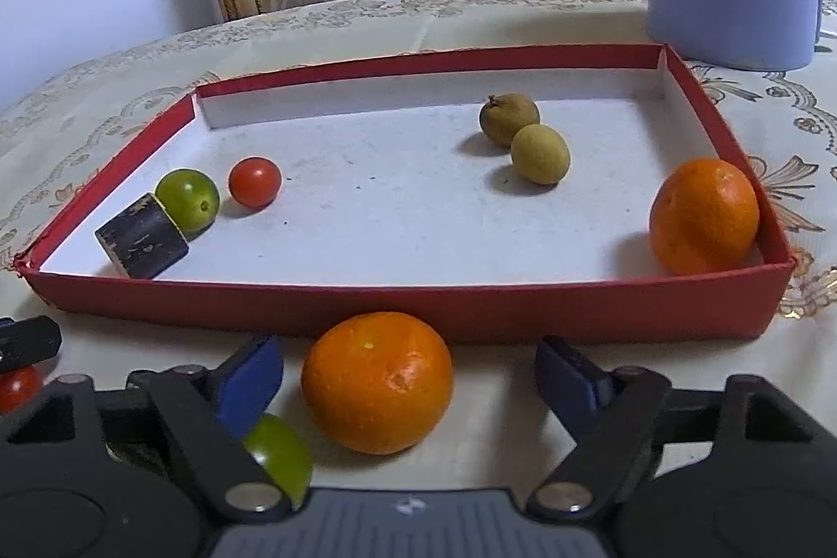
**Suppose the image were accidentally flipped horizontally. Would the green fruit near [188, 193] then show up to the right or left of the orange near [378, 373]?**
right

**A curtain is lowered over the photo from its top edge. Which of the orange near [378, 373] or the green fruit near [188, 193] gets covered first?**
the green fruit

**At a constant speed, which of the green fruit near [188, 193] or the orange near [378, 373] would the camera reach sooner if heading straight for it?**
the orange

**If the photo is cropped starting at the upper edge, would the orange near [378, 373] be removed before the green fruit near [188, 193]?**
no

**If the arm picks up the orange near [378, 373] and sets it down on the green fruit near [188, 193], is its sideways motion in the image rightward?**
no

